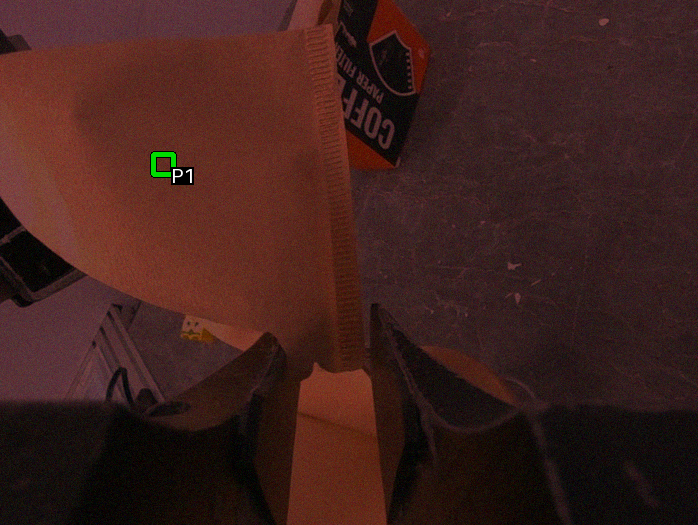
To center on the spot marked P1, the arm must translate left.
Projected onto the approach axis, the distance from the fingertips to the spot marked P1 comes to 2.7 cm.
